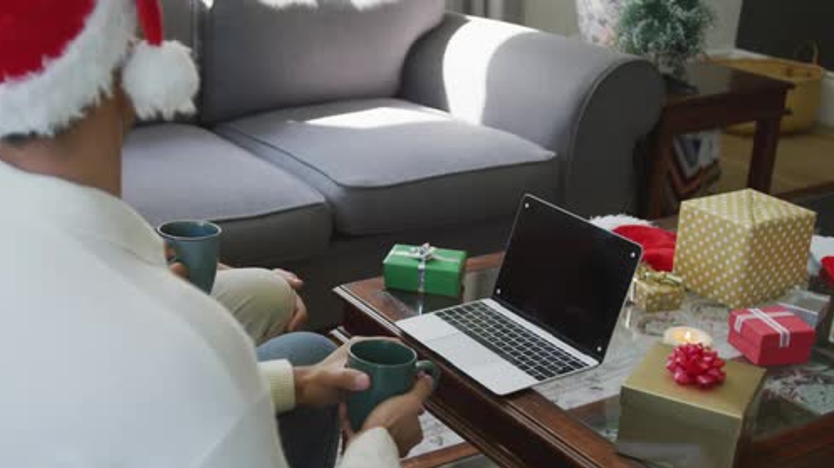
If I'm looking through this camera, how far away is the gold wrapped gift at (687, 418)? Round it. The camera is separated from the gold wrapped gift at (687, 418) by 1.99 m.
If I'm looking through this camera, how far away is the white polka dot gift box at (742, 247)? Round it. The camera is separated from the white polka dot gift box at (742, 247) by 2.38 m.
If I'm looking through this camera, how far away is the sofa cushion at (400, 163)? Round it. The camera is separated from the sofa cushion at (400, 163) by 3.13 m.
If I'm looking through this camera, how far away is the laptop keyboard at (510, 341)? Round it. The camera is separated from the laptop keyboard at (510, 341) by 2.30 m.
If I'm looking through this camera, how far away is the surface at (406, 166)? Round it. The camera is separated from the surface at (406, 166) by 3.11 m.
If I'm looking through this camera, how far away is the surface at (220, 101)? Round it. The camera is separated from the surface at (220, 101) by 3.45 m.
